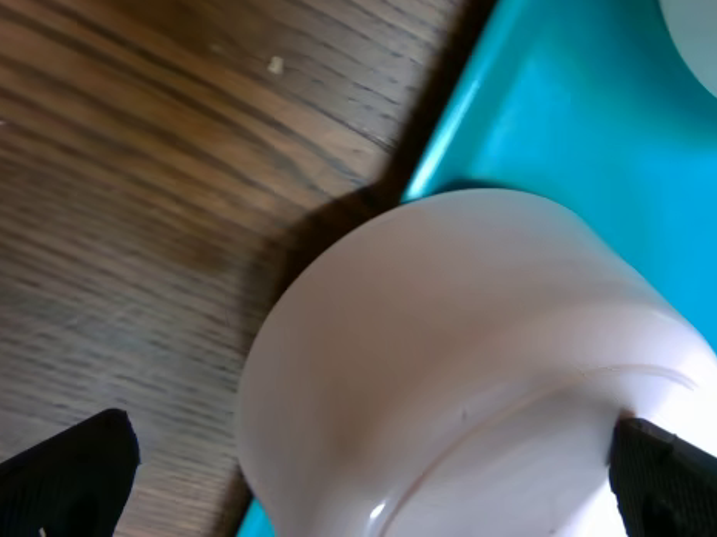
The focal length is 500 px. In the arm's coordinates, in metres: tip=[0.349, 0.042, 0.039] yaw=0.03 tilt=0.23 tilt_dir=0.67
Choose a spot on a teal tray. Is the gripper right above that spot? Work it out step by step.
Teal tray: at (583, 122)
Spot straight below the gripper: (370, 437)
Error right in the picture ~ 0.064 m
Error up in the picture ~ 0.056 m
Picture right, in the arm's axes = (cos(yaw), sin(yaw)) = (cos(0.03), sin(0.03)) = (1.000, 0.030)
Picture up, in the arm's axes = (-sin(yaw), cos(yaw)) = (-0.030, 1.000)
Move = error right * picture right + error up * picture up = 0.064 * (1.000, 0.030) + 0.056 * (-0.030, 1.000) = (0.062, 0.058) m
Goal = tip + move = (0.349, 0.042) + (0.062, 0.058) = (0.411, 0.100) m
Distance to move = sqrt(0.062**2 + 0.058**2) = 0.085 m
Lined up (within 0.02 m)? 0.085 >= 0.02, so no
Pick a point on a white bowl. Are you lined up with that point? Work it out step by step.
White bowl: at (467, 338)
Spot straight below the gripper: (370, 437)
Error right in the picture ~ 0.014 m
Error up in the picture ~ 0.025 m
Picture right, in the arm's axes = (cos(yaw), sin(yaw)) = (cos(0.03), sin(0.03)) = (1.000, 0.030)
Picture up, in the arm's axes = (-sin(yaw), cos(yaw)) = (-0.030, 1.000)
Move = error right * picture right + error up * picture up = 0.014 * (1.000, 0.030) + 0.025 * (-0.030, 1.000) = (0.013, 0.025) m
Goal = tip + move = (0.349, 0.042) + (0.013, 0.025) = (0.362, 0.067) m
Distance to move = sqrt(0.013**2 + 0.025**2) = 0.028 m
Lined up (within 0.02 m)? 0.028 >= 0.02, so no
